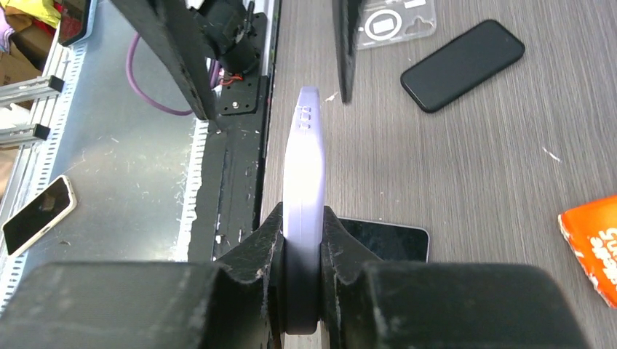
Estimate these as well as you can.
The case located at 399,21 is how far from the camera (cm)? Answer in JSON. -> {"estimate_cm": 48.3}
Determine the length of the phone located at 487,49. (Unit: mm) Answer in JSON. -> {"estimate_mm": 153}
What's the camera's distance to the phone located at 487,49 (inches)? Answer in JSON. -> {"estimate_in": 16.5}
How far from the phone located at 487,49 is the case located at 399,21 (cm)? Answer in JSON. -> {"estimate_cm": 13.7}
